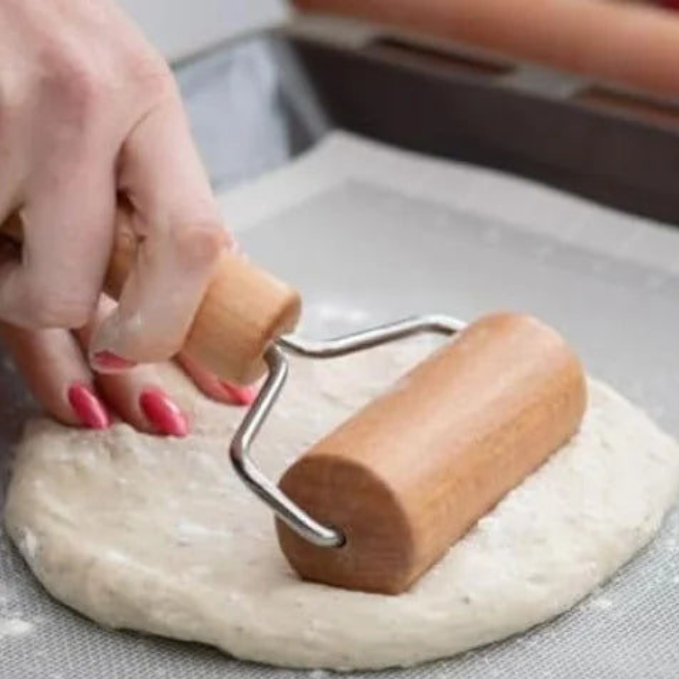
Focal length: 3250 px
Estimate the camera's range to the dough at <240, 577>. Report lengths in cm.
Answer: 88.2 cm
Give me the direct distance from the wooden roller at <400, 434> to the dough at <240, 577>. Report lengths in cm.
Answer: 5.9 cm
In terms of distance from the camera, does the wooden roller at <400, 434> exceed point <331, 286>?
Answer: no
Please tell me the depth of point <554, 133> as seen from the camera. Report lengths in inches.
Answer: 45.0 in
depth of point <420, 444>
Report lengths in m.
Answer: 0.869 m
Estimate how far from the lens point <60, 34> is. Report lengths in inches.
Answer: 34.4 in
